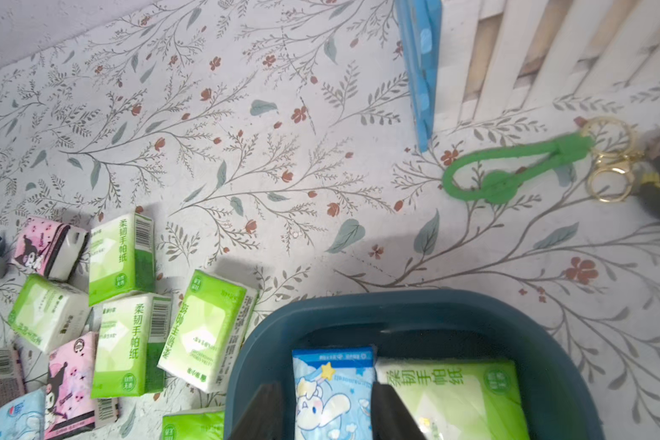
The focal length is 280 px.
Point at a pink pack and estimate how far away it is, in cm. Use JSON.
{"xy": [78, 413], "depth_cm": 22.7}
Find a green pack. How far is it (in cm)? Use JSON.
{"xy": [120, 263], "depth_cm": 25.5}
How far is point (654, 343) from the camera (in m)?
0.15
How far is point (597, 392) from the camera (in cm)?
15.6
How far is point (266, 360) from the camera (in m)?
0.17
